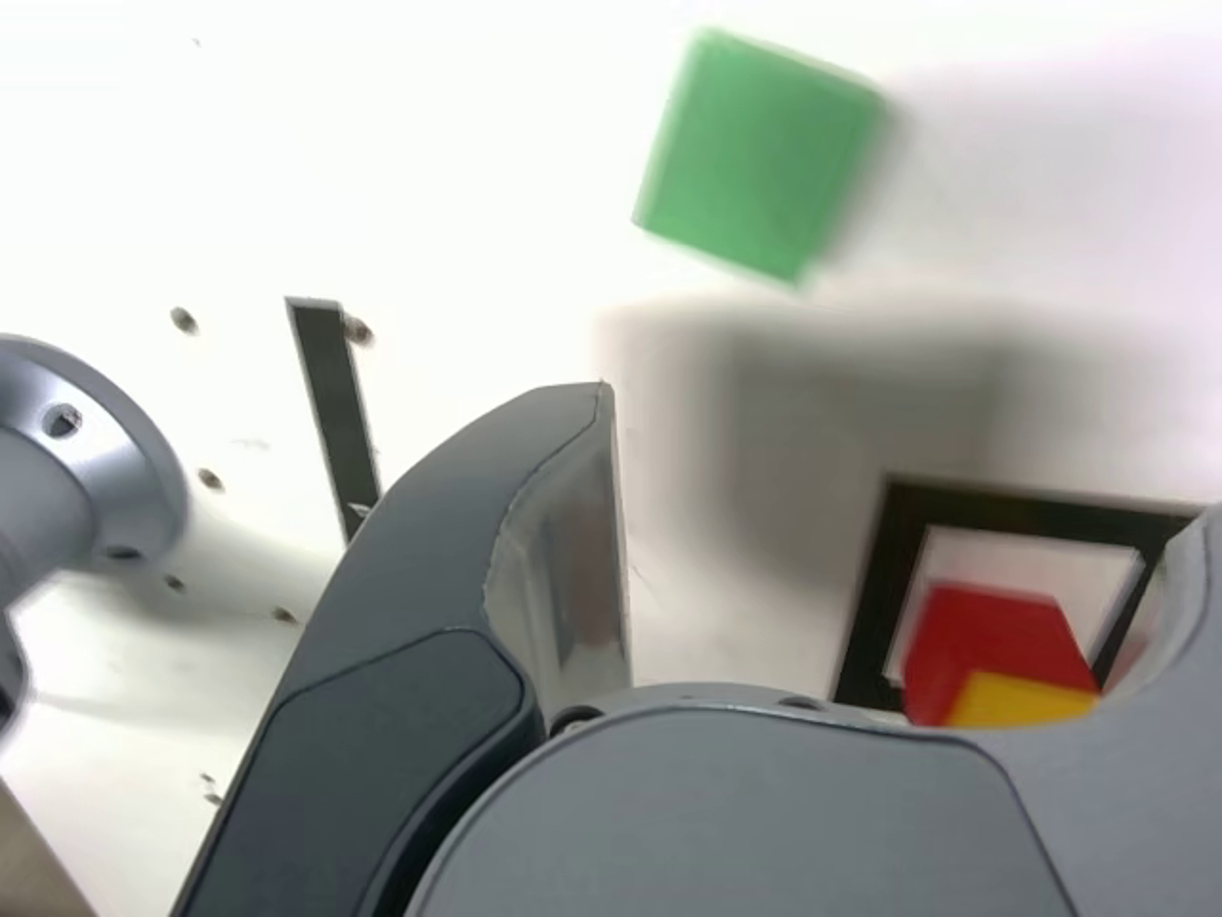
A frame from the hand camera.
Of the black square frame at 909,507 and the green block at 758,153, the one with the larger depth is the black square frame.
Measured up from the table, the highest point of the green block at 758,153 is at 37 mm.
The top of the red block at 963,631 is 38 mm above the table.
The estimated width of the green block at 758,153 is 41 mm.
